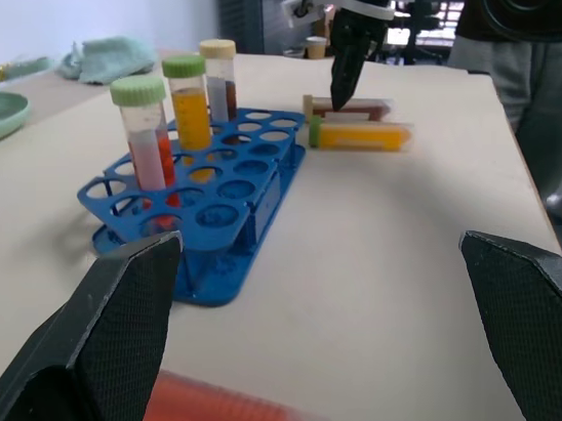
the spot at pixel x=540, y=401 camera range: 70 mm
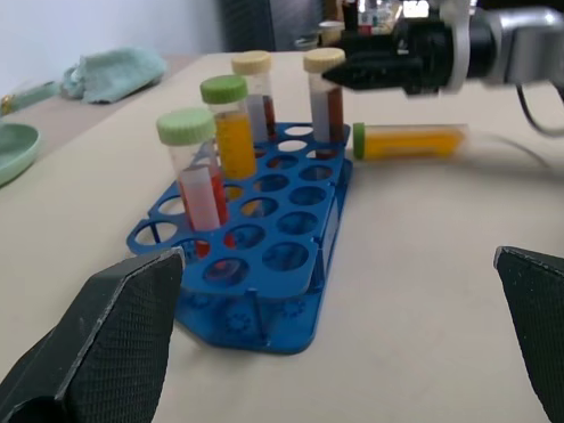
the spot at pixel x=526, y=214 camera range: 351 mm
